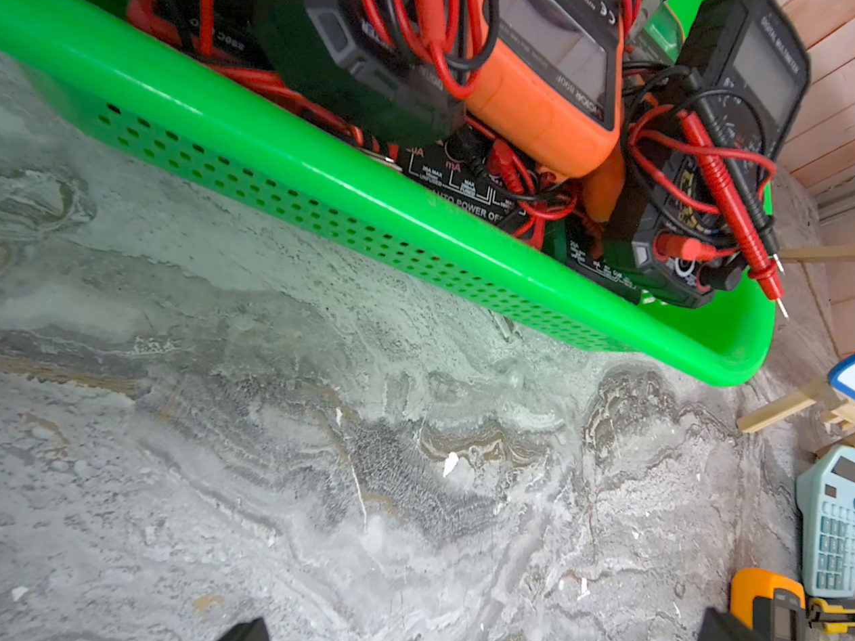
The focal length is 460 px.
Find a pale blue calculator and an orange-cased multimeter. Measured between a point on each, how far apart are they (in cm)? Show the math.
Pale blue calculator: at (831, 484), depth: about 46.4 cm
Orange-cased multimeter: at (768, 597), depth: about 35.5 cm
Offset in the image plane: about 14.5 cm
Depth offset = 46.4 - 35.5 = 10.9 cm
Total distance = sqrt(offset in the image plane^2 + depth offset^2) = sqrt(14.5^2 + 10.9^2) = 18.1 cm
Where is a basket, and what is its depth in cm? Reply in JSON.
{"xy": [127, 89], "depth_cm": 9.2}
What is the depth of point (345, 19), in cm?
10.8
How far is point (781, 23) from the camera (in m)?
0.195
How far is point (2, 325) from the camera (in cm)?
14.3
